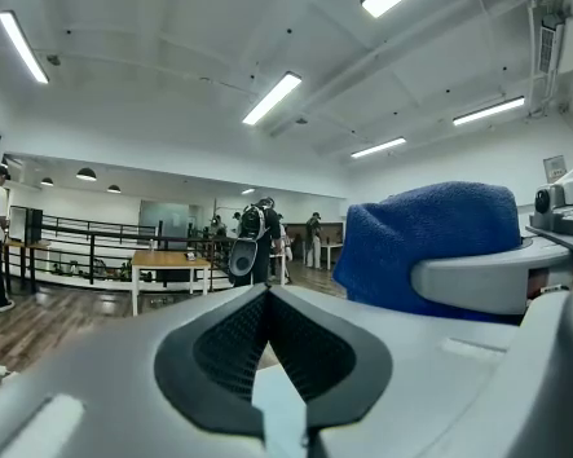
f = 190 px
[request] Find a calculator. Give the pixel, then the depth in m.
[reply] Not in this picture.
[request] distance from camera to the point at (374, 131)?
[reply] 3.71 m.
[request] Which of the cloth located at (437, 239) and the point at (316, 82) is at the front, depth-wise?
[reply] The cloth located at (437, 239).
